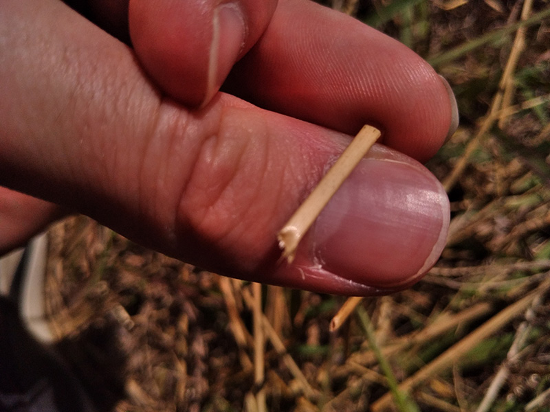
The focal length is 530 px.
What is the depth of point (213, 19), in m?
0.056
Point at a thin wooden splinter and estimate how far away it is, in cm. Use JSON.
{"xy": [325, 191], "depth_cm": 5.9}
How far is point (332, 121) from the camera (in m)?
0.080
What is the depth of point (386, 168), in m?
0.070
